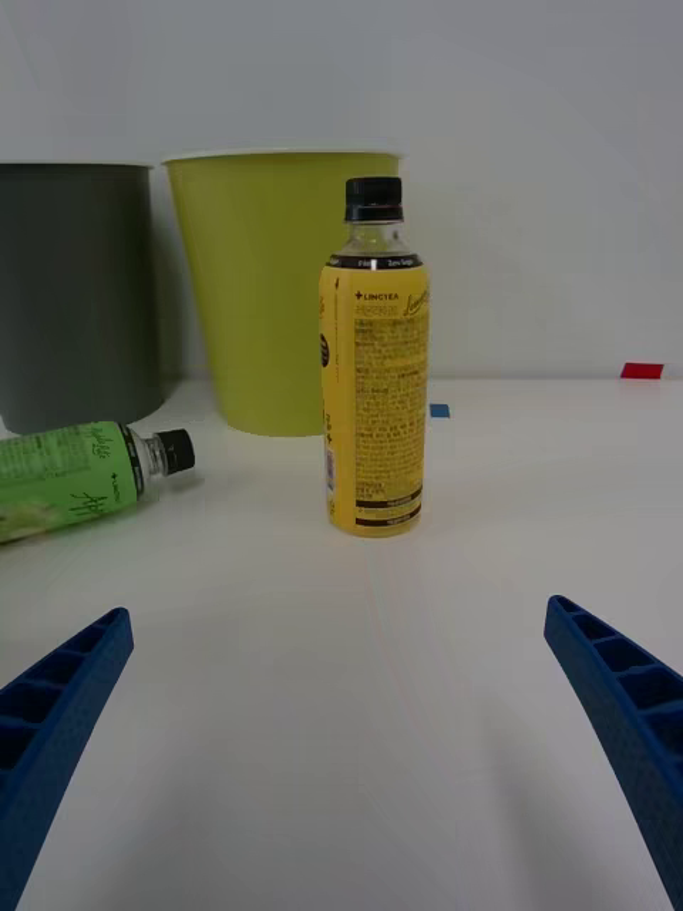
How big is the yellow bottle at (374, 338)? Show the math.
True size ~ 20.7 cm
Opposite edges: (374, 175), (374, 537)
Apparent size = 537 - 175 = 362 px
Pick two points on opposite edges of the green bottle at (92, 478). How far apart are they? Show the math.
True size ~ 6.2 cm
Opposite edges: (79, 426), (102, 517)
Apparent size = sqrt((102 - 79)**2 + (517 - 426)**2) = 94 px
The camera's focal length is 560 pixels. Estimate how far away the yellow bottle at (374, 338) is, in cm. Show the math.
Depth = focal length * true size / apparent size = 560 * 20.7 / 362 = 32.0 cm
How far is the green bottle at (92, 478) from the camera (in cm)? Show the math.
Depth = focal length * true size / apparent size = 560 * 6.2 / 94 = 36.9 cm
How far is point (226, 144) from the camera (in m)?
0.55
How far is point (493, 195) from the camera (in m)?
0.56
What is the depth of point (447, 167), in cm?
55.2
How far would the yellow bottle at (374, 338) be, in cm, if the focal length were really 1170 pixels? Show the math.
Depth = focal length * true size / apparent size = 1170 * 20.7 / 362 = 66.9 cm
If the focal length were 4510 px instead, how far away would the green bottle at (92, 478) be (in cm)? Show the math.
Depth = focal length * true size / apparent size = 4510 * 6.2 / 94 = 297.5 cm
